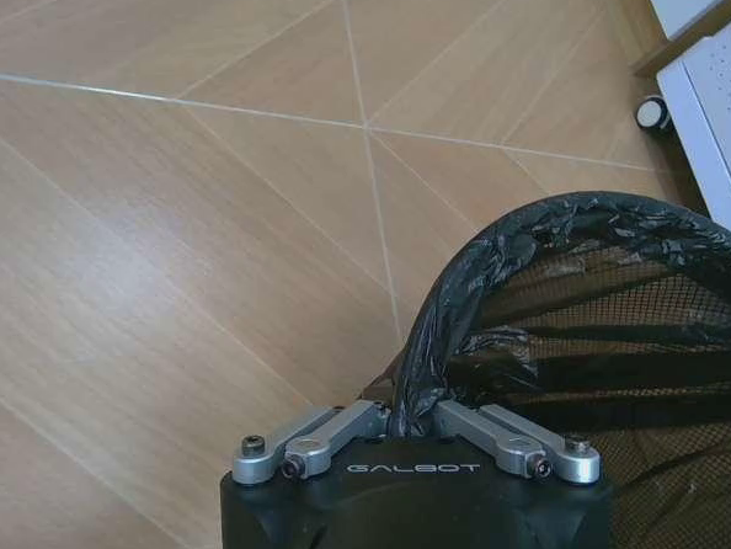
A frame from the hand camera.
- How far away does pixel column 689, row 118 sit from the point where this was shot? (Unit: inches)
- About 28.7 inches from the camera.
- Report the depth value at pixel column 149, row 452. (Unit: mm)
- I'd say 398 millimetres.
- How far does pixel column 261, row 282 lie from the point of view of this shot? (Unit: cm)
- About 47.0 centimetres from the camera.
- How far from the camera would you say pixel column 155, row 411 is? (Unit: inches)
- 16.0 inches from the camera.
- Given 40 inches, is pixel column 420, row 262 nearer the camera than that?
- Yes
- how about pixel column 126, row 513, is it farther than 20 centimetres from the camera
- Yes
